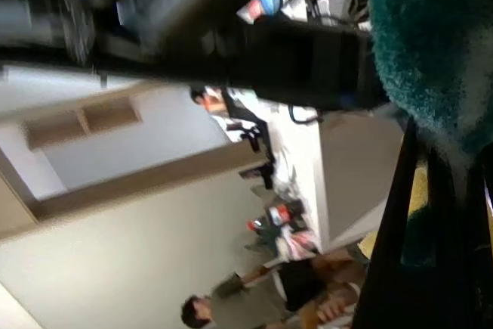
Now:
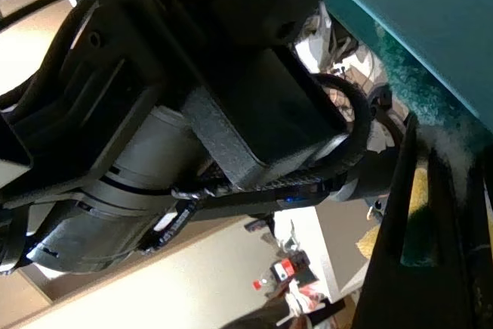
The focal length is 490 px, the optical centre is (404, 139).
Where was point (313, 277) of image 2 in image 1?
[306, 227]
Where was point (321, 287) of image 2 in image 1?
[313, 237]
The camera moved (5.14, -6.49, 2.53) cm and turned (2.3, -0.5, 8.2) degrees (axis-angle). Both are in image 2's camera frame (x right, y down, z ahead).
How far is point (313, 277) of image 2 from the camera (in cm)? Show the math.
Same point in image 1: (306, 227)
Lens distortion: small
With the camera's turn undone = (306, 227) rotated by (-2.3, 0.5, -8.2) degrees = (325, 260)
Disparity in y = 260 - 277 = -17 px
Pixels from centre = 260 - 139 = 121 px
Depth = (focal length * move down - pixels from centre * move ahead) / disparity = (490 * (-6.49) - 121 * 2.53) / (-17) = (-3180.1 - 306.13) / (-17) = -3486.23 / (-17) = 205.1 cm
